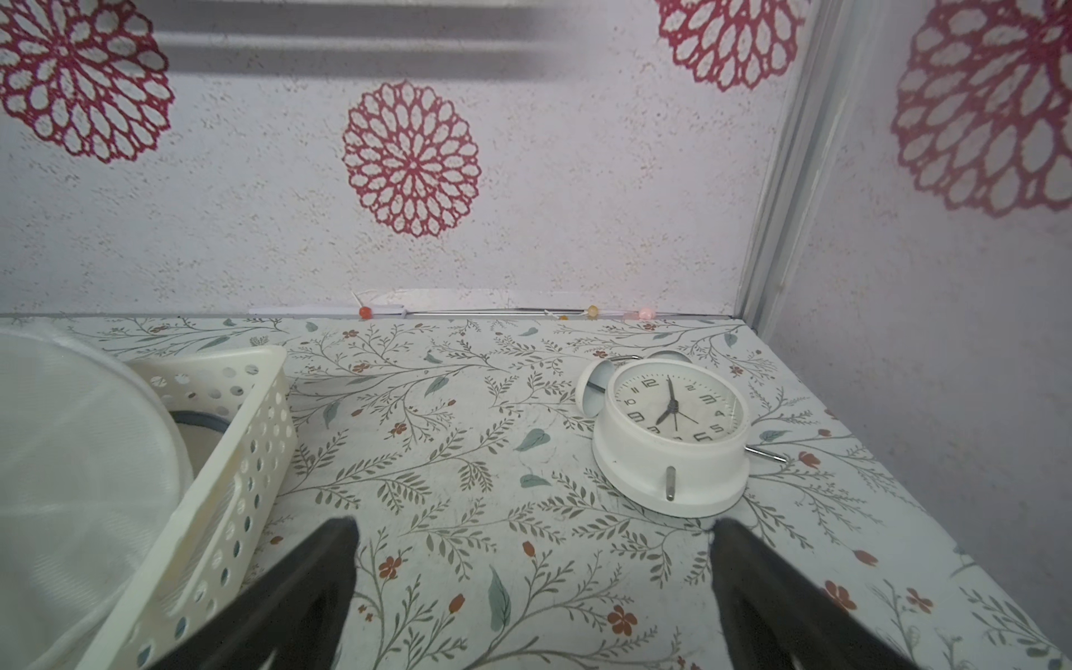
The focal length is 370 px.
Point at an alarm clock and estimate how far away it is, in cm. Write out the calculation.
Pixel: (668, 410)
Endpoints: (656, 357), (674, 515)
Span in the image = √((674 − 656)² + (515 − 357)²) = 159 px
Actual span ≈ 11.8 cm
Distance = focal length × actual span / span in the image = 370 × 11.8 / 159 = 27.5 cm
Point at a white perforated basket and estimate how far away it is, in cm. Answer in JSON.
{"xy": [187, 578], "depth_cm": 17.8}
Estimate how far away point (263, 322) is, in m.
0.48
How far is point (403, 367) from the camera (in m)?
0.40
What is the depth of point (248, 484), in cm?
22.9
